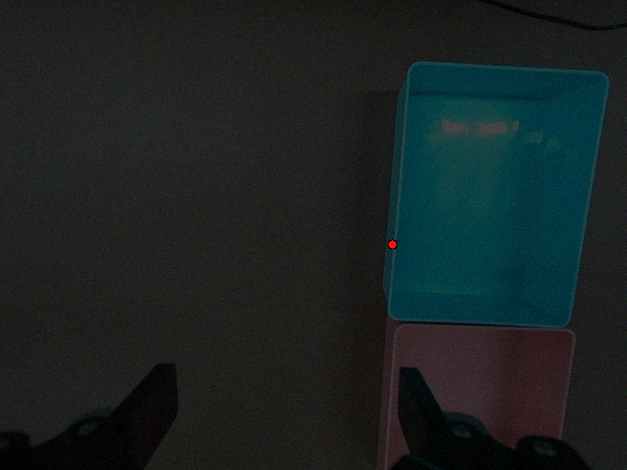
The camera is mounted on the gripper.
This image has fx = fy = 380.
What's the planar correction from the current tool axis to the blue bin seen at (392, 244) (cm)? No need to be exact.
right: 11 centimetres / up: 1 centimetre

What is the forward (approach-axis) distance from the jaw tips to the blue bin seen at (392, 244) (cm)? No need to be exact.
33 centimetres

